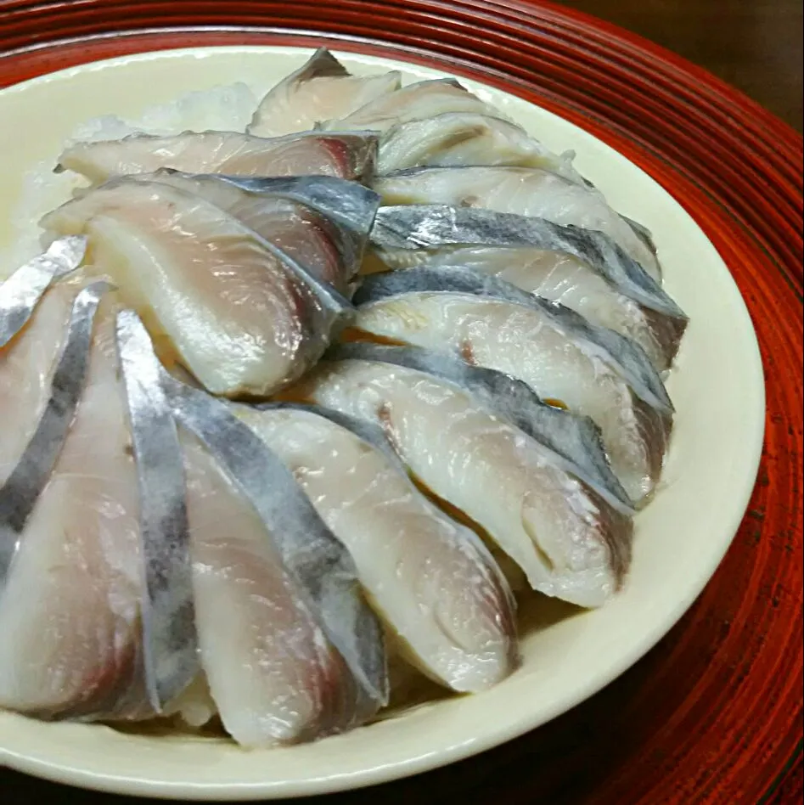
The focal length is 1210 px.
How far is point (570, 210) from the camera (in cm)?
25.2
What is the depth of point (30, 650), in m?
0.19
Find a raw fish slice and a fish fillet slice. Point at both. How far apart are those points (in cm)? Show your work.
Raw fish slice: pixel (160, 520), depth ≈ 19.0 cm
Fish fillet slice: pixel (488, 475), depth ≈ 20.5 cm
Difference across the image ≈ 5.3 cm
Depth difference = 20.5 - 19.0 = 1.5 cm
Straight-line distance = √(difference across the image² + depth difference²) = √(5.3² + 1.5²) = 5.5 cm
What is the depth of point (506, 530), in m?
0.20
